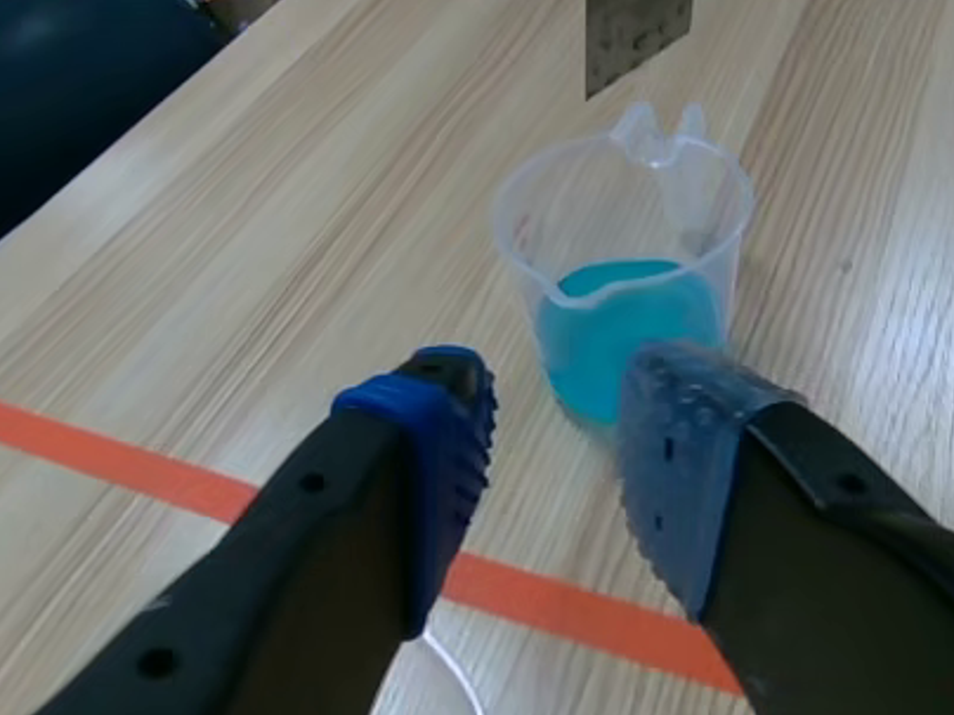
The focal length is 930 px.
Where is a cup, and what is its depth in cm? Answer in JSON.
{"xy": [619, 222], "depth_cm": 39.0}
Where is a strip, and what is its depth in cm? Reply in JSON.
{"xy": [645, 635], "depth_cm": 30.6}
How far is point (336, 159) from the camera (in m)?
0.55
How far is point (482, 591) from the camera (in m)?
0.33
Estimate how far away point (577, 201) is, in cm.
37.7
